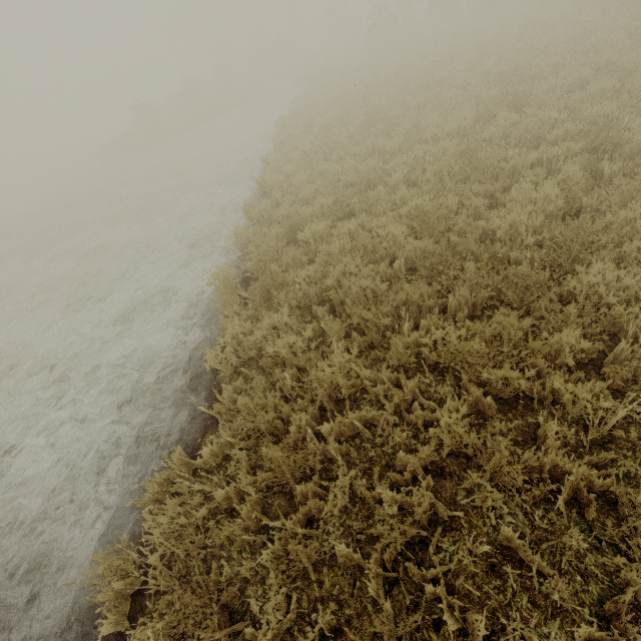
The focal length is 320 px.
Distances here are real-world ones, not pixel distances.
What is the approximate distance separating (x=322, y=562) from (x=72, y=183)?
30767 millimetres

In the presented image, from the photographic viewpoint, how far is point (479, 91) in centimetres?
980

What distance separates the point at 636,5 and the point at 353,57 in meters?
19.1

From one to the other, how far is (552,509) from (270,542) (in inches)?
95.6

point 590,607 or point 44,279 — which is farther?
point 44,279

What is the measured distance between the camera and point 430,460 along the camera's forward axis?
9.96ft

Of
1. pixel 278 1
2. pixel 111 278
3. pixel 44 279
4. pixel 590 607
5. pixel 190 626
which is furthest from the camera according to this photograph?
pixel 278 1

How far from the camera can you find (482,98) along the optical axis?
9680mm

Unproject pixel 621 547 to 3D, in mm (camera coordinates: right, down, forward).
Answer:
(2183, 1645, 2324)

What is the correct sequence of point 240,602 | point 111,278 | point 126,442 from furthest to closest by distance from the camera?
point 111,278 → point 126,442 → point 240,602

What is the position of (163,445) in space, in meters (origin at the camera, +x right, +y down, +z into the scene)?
(-2.07, 1.65, 4.24)

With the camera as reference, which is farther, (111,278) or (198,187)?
(198,187)

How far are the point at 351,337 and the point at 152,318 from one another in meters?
4.57

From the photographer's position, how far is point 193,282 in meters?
7.43

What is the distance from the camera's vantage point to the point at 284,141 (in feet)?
40.7

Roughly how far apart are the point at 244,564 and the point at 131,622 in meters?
1.12

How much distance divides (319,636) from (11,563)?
3789 millimetres

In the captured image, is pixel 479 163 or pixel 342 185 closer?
pixel 479 163

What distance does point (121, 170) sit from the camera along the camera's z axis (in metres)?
21.8

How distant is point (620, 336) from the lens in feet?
11.3

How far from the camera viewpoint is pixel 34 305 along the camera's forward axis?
29.9 feet
